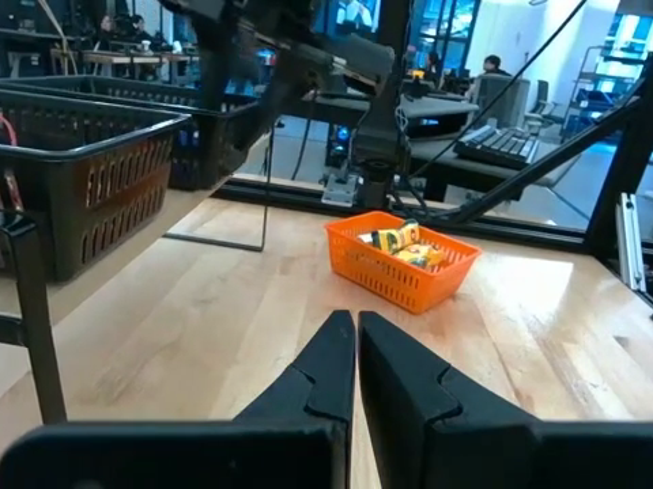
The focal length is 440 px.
Q1. Depth-wise, which is further back, the point at [589, 256] or the point at [366, 338]?
A1. point at [589, 256]

Q2. Is it more than 160 cm from the camera to the point at [517, 19]? (yes/no)
A2. yes

Q3. How far is it from the point at [135, 269] over to the point at [517, 19] in cm?
A3. 399.9

Q4. What's the depth of the point at [135, 269] in this frame in cm?
A4. 48.7

Q5. Estimate the distance that separates the point at [587, 53] and the point at [23, 366]. Use cm.
A5. 464.8

Q6. 71 cm: is the point at [23, 366] farther than that from the camera? (yes/no)
A6. no

Q7. From the camera, how far is the point at [587, 53] in cm?
A7. 385.7

Q8. So how far is the point at [366, 338] from the point at [357, 273] in cm?
A8. 42.1

